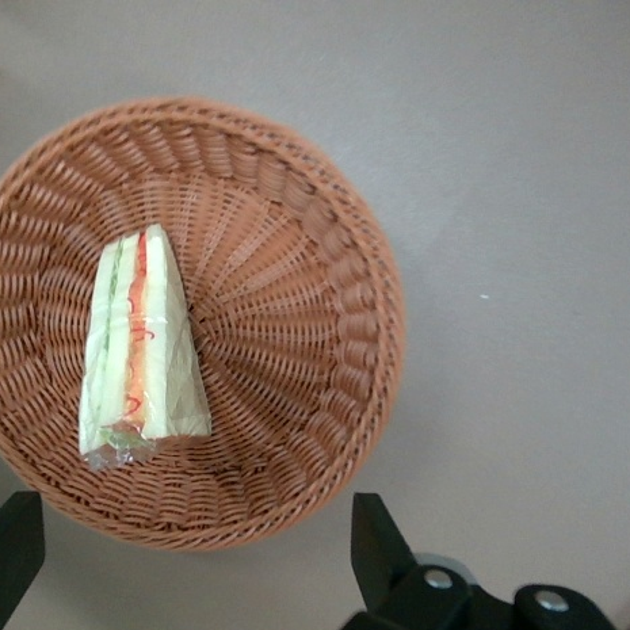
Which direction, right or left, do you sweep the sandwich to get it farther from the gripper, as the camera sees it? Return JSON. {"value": "left"}
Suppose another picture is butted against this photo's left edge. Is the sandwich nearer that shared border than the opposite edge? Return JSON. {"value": "yes"}
